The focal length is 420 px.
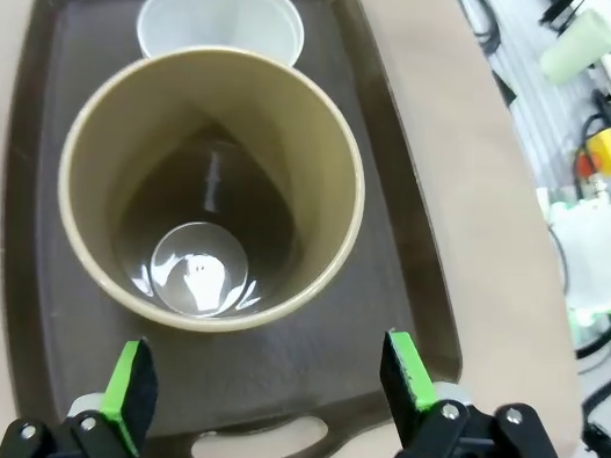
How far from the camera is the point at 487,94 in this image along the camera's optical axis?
39.4cm

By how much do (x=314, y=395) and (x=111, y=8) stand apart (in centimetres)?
34.8

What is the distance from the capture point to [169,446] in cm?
22.2

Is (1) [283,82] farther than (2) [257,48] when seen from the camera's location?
No

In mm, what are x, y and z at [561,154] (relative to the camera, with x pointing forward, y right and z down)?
(619, 437, -126)

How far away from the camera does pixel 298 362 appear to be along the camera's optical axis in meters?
0.264

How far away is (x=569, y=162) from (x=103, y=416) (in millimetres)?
750

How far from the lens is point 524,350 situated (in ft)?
1.049

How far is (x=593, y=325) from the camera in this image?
0.501 meters

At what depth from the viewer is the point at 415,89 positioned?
14.41 inches

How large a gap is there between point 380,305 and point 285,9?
0.739ft

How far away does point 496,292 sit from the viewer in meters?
0.327

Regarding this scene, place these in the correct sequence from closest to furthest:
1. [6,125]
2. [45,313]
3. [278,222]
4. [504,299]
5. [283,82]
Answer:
1. [283,82]
2. [278,222]
3. [45,313]
4. [6,125]
5. [504,299]

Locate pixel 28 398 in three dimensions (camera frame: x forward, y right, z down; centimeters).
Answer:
(19.6, -16.3, 10.0)

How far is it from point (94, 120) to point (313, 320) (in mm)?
201

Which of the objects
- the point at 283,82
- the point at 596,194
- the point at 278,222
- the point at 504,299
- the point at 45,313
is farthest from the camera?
the point at 596,194

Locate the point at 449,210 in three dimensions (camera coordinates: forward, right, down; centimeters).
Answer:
(33.6, 12.0, -1.5)

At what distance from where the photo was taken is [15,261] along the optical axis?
8.51 inches

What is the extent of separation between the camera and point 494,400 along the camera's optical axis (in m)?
0.299

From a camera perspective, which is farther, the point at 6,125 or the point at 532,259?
the point at 532,259

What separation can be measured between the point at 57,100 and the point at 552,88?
785mm

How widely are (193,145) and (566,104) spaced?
2.500 ft
